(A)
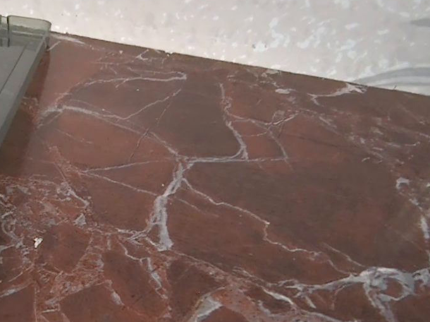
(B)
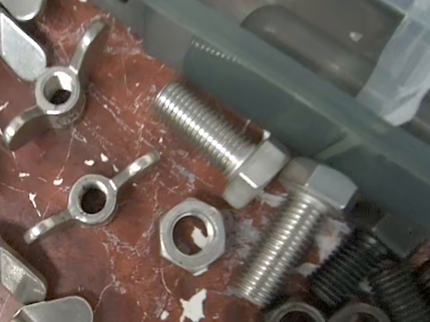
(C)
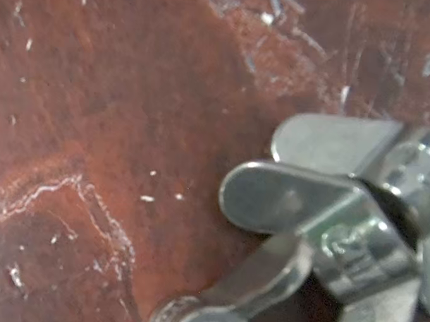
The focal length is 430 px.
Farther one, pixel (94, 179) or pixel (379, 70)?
Pixel (379, 70).
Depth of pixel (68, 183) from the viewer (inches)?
3.7 inches.
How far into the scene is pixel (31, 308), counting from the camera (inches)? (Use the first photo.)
7.2 inches.
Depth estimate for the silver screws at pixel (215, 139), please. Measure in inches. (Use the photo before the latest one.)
6.5 inches.
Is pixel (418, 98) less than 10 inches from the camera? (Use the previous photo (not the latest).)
Yes.
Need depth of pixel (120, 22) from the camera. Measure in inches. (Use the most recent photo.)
4.1 inches.
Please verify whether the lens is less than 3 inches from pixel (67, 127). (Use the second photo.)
No.
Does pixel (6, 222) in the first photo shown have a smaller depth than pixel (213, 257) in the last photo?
No.
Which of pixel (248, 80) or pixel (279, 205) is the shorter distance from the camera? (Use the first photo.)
Pixel (279, 205).
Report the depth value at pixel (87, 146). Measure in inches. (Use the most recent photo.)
3.8 inches.
